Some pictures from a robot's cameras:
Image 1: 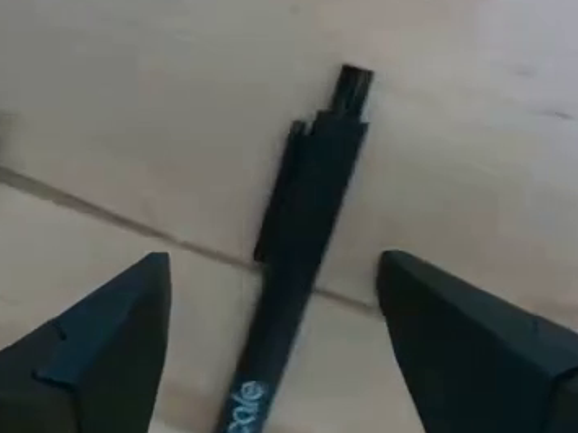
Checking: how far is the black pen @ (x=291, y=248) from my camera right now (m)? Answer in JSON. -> {"answer_m": 0.106}
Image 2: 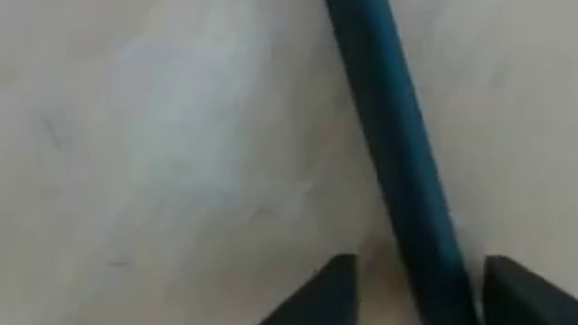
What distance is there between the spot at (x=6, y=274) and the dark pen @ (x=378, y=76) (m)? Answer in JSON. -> {"answer_m": 0.061}
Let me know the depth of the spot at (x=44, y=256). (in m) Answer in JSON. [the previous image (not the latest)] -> {"answer_m": 0.112}
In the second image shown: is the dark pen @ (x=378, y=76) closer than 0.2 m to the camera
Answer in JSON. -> {"answer": true}
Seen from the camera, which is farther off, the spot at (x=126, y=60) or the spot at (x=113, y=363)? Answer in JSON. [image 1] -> {"answer": "spot at (x=126, y=60)"}
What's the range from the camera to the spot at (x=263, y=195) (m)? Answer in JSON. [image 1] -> {"answer_m": 0.107}
